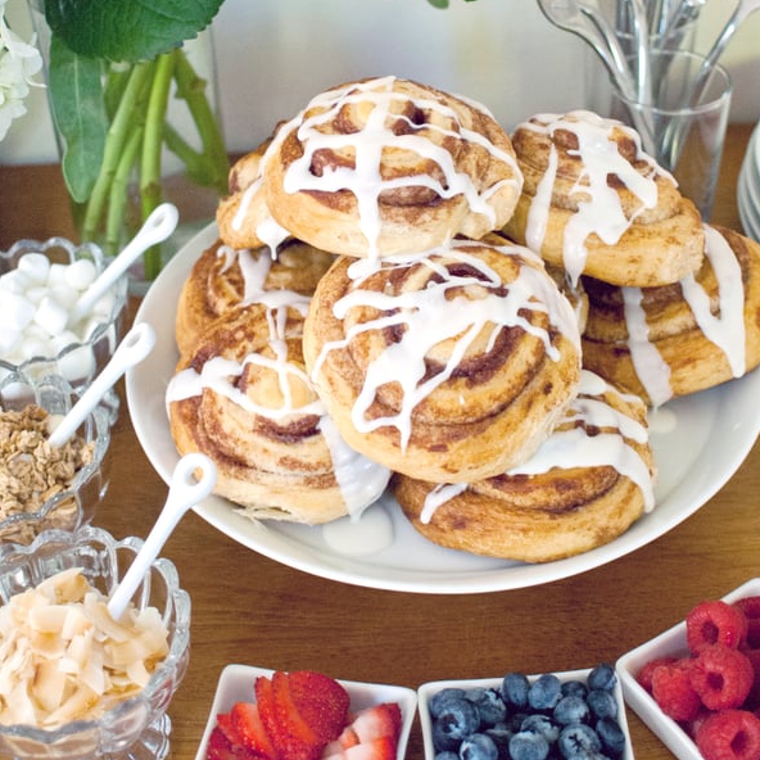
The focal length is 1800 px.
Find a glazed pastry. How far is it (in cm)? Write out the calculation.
Location: (443, 356)
Edges: (306, 353), (578, 360)
Apparent size = sqrt((578 - 306)**2 + (360 - 353)**2) = 272 px
Physical size ~ 10.4 cm
Distance from the camera = focal length * physical size / apparent size = 1800 * 10.4 / 272 = 68.8 cm
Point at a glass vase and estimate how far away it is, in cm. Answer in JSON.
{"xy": [141, 144], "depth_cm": 80.7}
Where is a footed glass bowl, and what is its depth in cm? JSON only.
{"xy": [87, 740], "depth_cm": 62.9}
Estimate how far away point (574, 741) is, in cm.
63.7
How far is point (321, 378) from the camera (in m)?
0.694
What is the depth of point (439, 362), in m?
0.682
